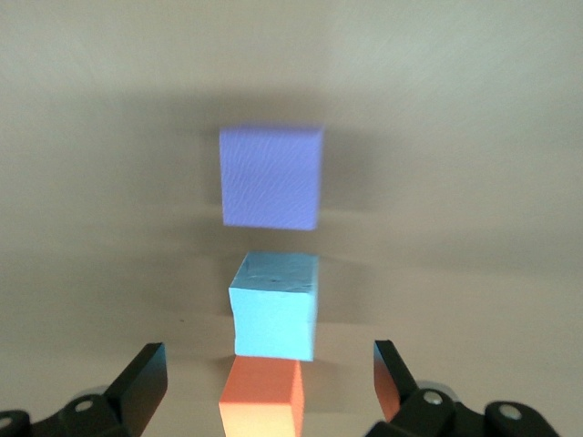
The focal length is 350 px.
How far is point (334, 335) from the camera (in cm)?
32.6
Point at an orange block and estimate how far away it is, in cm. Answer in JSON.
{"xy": [262, 409], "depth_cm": 28.6}
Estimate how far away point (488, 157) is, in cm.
25.5
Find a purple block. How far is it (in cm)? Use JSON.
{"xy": [271, 176], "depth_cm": 21.4}
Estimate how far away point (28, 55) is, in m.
0.27
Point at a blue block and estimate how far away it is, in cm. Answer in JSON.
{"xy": [275, 306], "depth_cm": 24.4}
